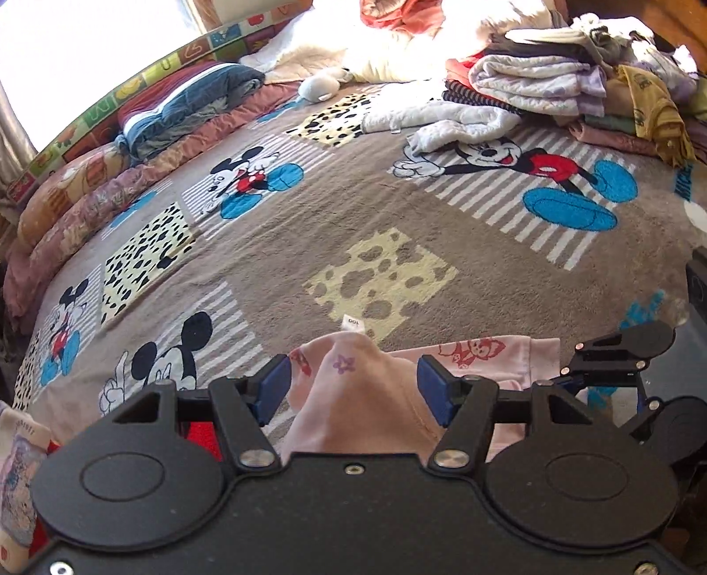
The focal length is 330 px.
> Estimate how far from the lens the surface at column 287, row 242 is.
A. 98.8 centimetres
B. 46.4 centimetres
B
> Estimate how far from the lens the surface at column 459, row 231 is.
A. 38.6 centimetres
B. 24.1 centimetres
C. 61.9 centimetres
A
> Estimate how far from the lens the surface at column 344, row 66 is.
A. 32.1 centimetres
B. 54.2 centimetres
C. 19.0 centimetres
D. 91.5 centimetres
D
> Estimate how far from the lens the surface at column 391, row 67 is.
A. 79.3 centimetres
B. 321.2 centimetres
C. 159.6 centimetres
A
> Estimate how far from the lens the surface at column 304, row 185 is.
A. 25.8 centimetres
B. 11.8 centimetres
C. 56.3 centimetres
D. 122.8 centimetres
C
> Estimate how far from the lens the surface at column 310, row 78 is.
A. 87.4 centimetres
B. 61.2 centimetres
A
